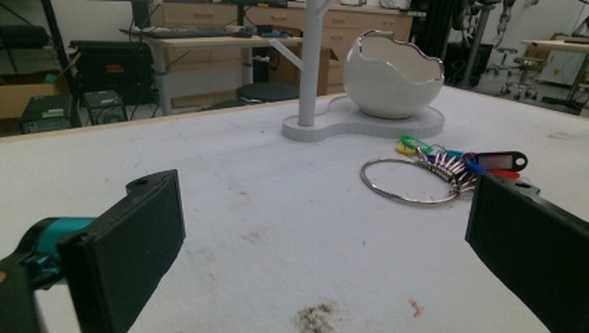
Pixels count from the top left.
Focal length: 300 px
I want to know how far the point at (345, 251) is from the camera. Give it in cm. 19.9 centimeters.
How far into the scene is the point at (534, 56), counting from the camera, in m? 3.300 meters.
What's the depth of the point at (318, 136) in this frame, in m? 0.365 meters.
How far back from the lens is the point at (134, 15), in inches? 61.0 inches.
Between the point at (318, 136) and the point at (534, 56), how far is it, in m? 4.104 meters.
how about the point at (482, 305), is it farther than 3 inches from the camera Yes.
